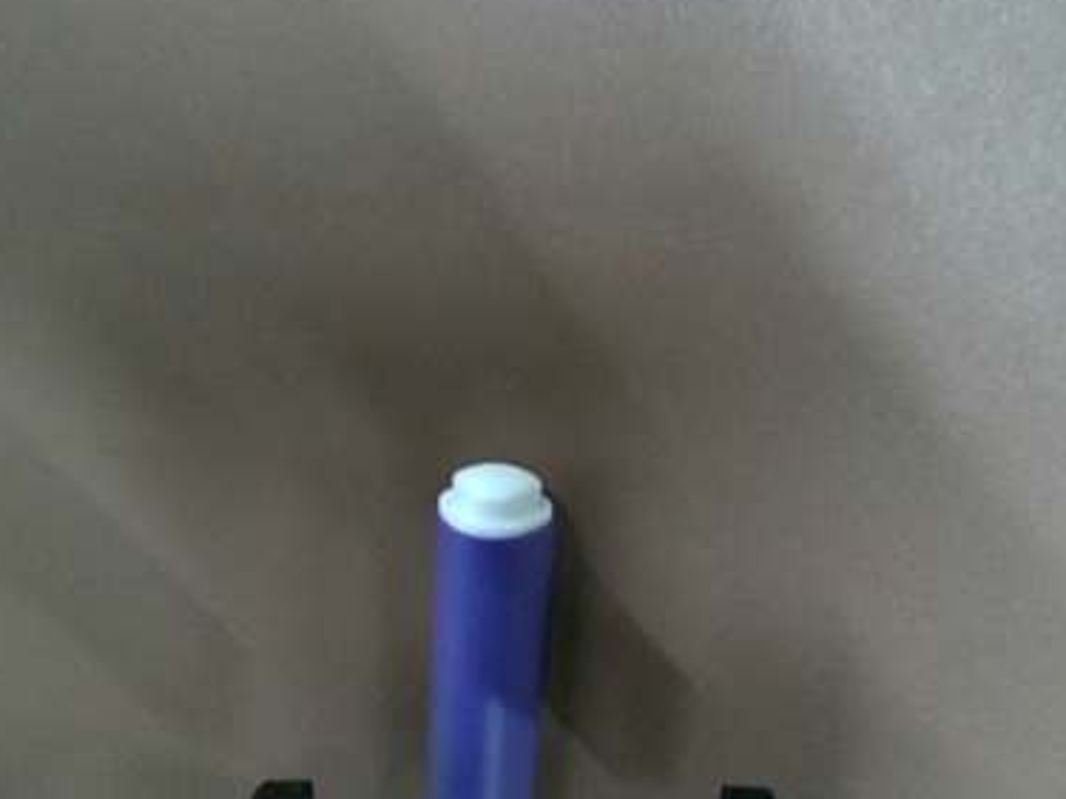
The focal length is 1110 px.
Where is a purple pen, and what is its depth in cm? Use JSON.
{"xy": [496, 518], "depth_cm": 13.5}
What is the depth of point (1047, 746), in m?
0.149
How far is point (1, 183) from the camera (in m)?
0.136
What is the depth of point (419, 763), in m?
0.157
